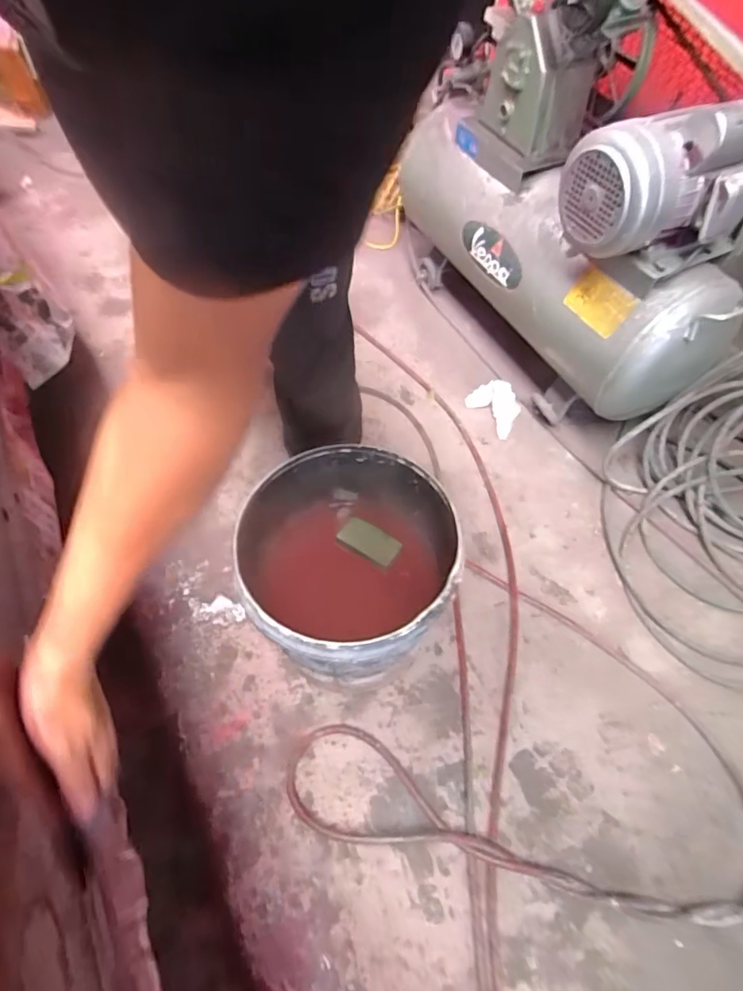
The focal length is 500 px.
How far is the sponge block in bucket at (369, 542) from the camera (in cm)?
79.3
